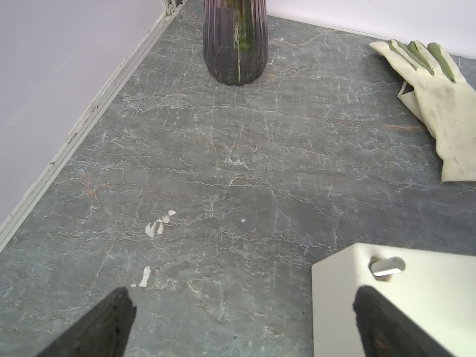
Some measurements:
**whats the distance gripper tips -> the dark vase at 236,30
Roughly is fine.**
321 millimetres

